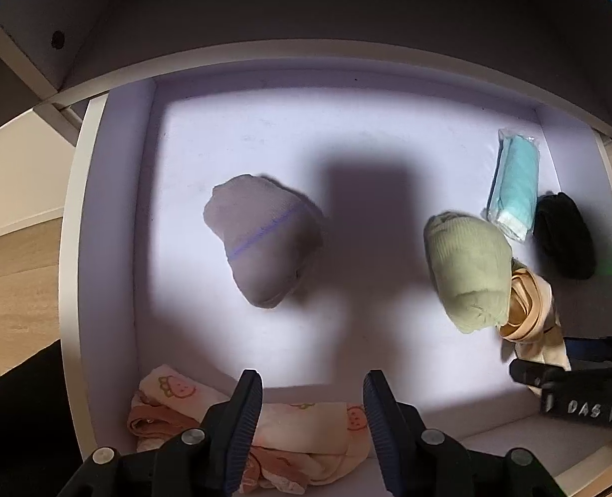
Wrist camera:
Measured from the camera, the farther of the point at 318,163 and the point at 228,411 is the point at 318,163.
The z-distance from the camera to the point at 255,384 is 9.7 cm.
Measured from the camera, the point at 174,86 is 26.4 cm away.
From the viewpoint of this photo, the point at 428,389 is 22.9 cm away.
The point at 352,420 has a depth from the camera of 19.7 cm.
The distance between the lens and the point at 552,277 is 25.7 cm.
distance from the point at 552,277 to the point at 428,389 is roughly 19.2 cm
